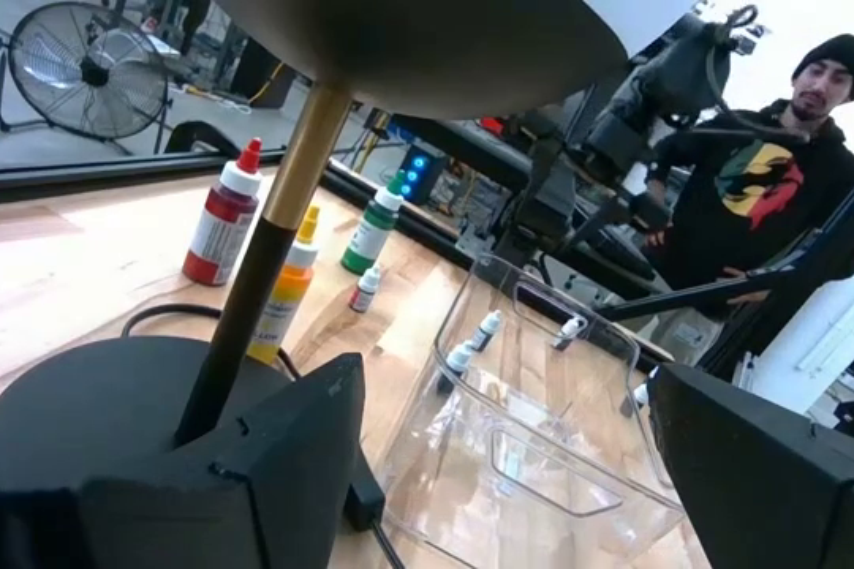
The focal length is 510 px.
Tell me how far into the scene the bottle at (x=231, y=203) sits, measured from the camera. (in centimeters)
39.3 cm

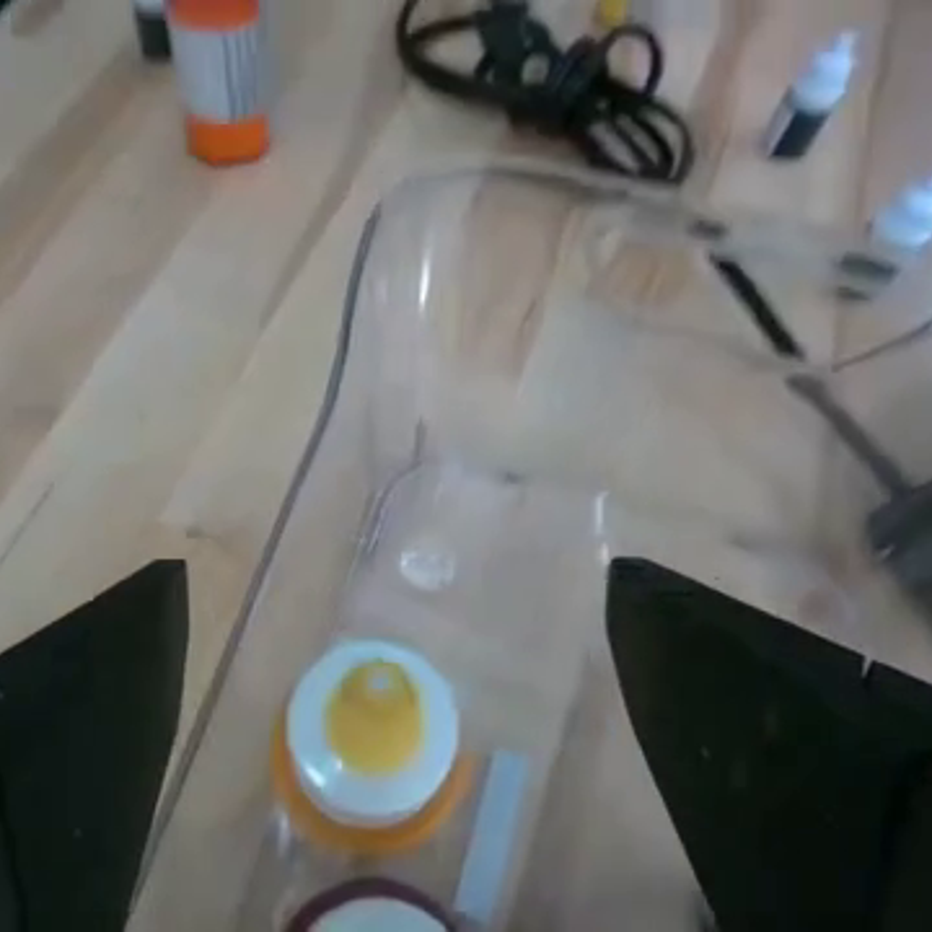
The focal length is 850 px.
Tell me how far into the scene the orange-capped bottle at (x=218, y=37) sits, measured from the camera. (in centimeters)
28.3 cm

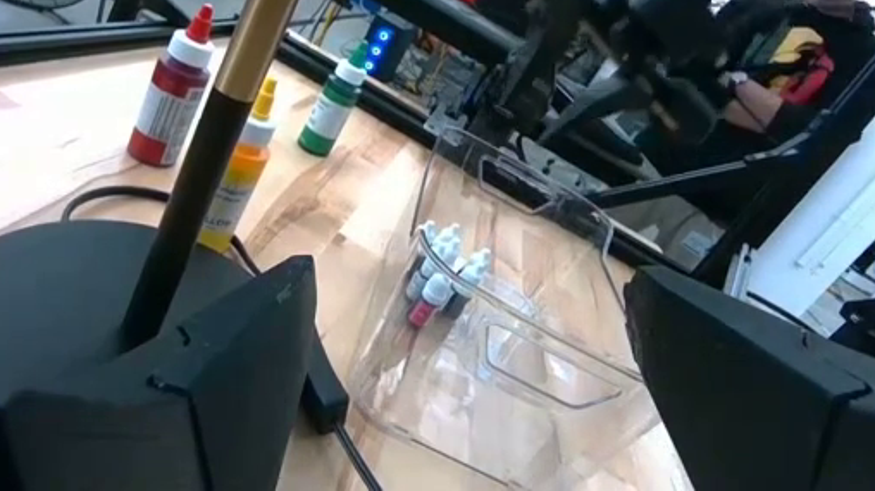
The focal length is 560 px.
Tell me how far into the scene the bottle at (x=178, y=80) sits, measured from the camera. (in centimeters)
39.2 cm

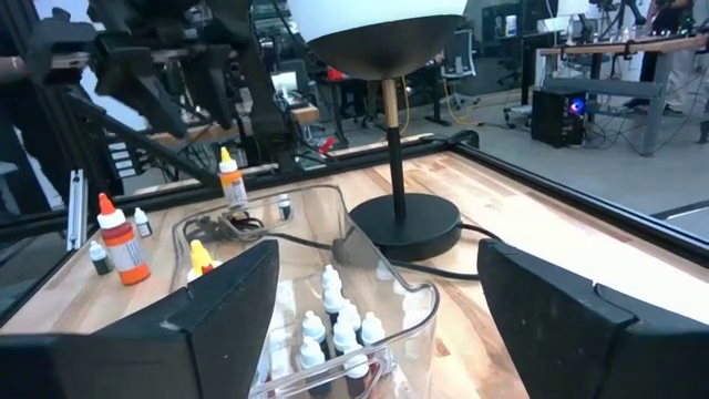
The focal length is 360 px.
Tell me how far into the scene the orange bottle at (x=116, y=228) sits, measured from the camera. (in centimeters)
43.8 cm

